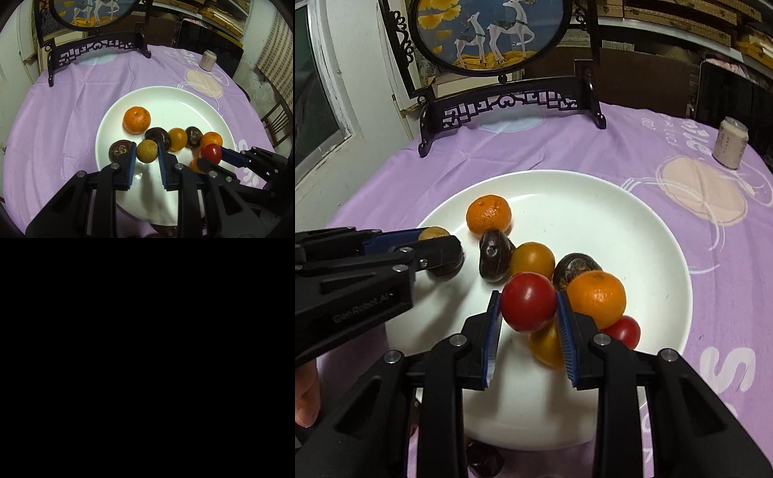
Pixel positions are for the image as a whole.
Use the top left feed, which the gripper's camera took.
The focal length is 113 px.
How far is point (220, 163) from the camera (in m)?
0.173
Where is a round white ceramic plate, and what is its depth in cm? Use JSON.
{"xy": [183, 102], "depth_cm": 24.3}
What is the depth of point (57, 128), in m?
0.176
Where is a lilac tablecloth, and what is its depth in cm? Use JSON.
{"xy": [73, 95], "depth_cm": 22.7}
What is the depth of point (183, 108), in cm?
24.1
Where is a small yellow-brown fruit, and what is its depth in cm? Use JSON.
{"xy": [147, 151], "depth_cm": 10.9}
